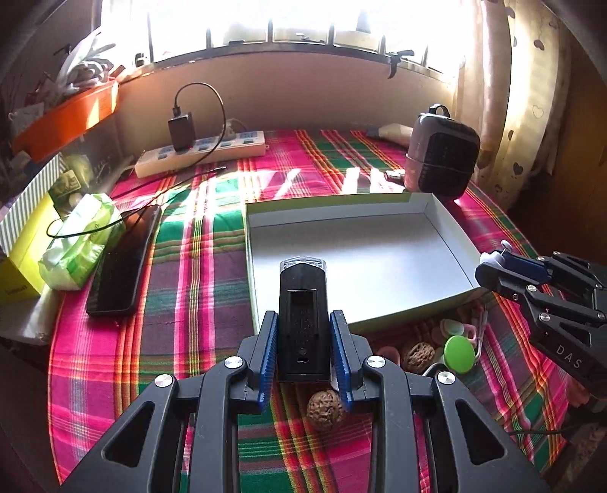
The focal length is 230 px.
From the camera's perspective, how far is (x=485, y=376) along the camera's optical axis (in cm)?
15.3

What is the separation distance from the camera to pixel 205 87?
388 millimetres

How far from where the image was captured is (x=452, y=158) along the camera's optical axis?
0.263 meters

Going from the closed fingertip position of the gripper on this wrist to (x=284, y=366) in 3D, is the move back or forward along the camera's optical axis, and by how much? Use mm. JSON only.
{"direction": "back", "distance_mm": 33}

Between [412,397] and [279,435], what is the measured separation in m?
0.118

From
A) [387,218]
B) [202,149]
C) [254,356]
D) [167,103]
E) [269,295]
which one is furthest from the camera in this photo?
[167,103]

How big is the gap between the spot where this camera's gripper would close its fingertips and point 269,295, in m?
0.079

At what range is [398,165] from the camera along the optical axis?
39.8 centimetres

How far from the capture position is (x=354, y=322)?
0.153 metres

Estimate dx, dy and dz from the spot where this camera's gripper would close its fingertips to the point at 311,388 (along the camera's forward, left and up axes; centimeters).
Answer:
(2.4, -0.6, -6.3)

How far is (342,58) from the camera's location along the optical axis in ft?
1.290

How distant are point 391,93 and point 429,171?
363mm

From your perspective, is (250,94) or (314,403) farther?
(250,94)

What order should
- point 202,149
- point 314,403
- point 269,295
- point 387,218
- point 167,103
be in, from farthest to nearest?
1. point 167,103
2. point 202,149
3. point 387,218
4. point 269,295
5. point 314,403

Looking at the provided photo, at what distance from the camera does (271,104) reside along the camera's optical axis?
1.492ft

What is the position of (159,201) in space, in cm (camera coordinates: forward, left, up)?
(29.2, 21.3, 8.4)

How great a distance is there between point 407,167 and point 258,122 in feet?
1.190

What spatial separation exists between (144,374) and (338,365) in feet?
0.558

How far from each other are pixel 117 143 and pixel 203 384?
606 millimetres

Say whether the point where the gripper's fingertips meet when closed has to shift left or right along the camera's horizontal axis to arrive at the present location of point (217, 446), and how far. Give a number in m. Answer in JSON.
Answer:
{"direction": "left", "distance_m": 0.021}

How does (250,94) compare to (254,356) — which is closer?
(254,356)

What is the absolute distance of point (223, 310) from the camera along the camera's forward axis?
19.3 cm

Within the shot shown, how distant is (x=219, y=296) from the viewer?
201mm

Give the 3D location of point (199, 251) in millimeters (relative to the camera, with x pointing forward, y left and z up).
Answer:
(233, 111, 7)

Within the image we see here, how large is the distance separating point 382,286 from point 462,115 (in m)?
0.539

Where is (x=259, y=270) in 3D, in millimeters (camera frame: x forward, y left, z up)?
(220, 42, -12)

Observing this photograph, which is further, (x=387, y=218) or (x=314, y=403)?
(x=387, y=218)
